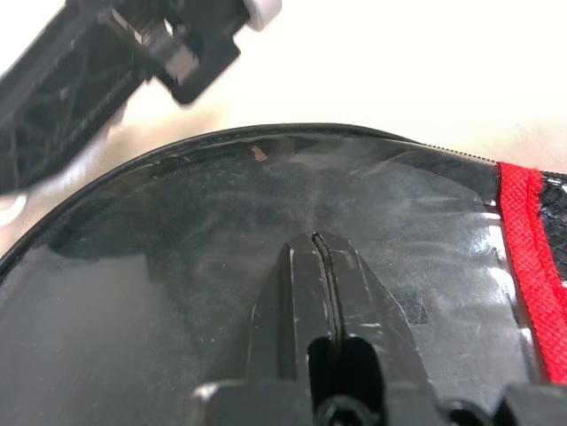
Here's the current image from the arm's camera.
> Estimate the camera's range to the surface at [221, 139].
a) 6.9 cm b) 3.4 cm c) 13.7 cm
c
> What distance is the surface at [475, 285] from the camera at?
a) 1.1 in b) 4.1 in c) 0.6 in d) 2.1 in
b
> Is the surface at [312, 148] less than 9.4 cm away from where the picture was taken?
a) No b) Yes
a
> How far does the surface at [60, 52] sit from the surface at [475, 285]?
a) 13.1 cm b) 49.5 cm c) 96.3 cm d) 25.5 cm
a
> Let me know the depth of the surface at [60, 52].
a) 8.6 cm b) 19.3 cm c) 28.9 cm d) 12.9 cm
a
